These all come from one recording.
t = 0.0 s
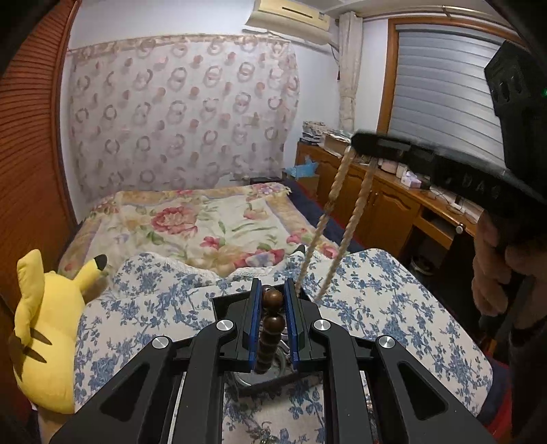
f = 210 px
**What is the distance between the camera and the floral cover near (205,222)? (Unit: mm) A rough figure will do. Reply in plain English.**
Measured from the camera, the floral cover near (205,222) is 1037 mm away.

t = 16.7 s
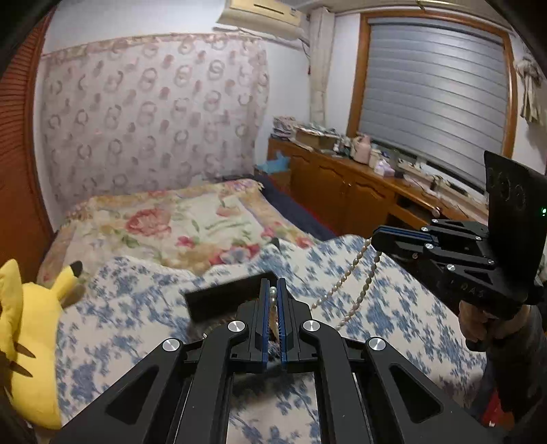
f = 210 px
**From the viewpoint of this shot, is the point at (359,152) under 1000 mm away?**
Nope.

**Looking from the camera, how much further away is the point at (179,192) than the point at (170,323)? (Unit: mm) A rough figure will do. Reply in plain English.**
The depth of the point at (179,192) exceeds that of the point at (170,323) by 991 mm.

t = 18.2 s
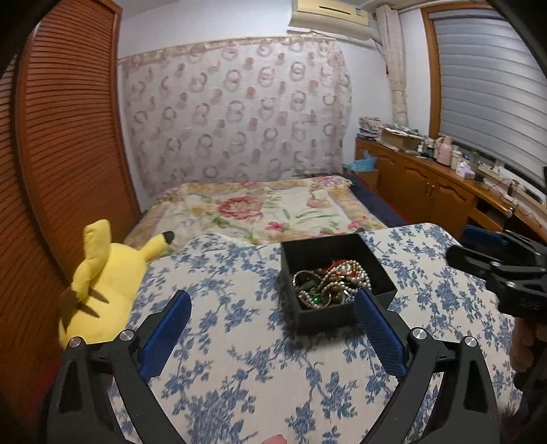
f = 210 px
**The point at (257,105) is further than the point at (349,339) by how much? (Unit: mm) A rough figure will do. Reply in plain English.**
Taking the point at (349,339) as the reference, the point at (257,105) is farther away by 1521 mm.

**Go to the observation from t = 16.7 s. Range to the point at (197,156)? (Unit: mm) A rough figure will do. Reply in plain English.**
In camera coordinates, the point at (197,156) has a depth of 1877 mm.

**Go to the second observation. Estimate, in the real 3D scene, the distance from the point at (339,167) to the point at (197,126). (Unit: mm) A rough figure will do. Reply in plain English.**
The point at (339,167) and the point at (197,126) are 1340 mm apart.

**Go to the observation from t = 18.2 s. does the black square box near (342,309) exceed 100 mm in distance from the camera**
Yep.

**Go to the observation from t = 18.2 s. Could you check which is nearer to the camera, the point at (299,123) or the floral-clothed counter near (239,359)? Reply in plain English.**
The point at (299,123) and the floral-clothed counter near (239,359) differ in depth, and the closer of them is the floral-clothed counter near (239,359).

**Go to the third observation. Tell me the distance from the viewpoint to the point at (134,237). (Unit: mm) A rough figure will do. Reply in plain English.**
Along the camera's viewing axis, the point at (134,237) is 842 mm out.

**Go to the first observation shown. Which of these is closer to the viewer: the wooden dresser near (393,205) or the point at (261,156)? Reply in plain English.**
Comparing the wooden dresser near (393,205) and the point at (261,156), the smaller distance from the camera belongs to the wooden dresser near (393,205).

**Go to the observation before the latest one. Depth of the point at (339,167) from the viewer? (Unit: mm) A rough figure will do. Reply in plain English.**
As far as I can tell, the point at (339,167) is 1528 mm from the camera.

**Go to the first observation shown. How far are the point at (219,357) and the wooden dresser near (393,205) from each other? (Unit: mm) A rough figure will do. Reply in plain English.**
The distance of the point at (219,357) from the wooden dresser near (393,205) is about 1517 mm.

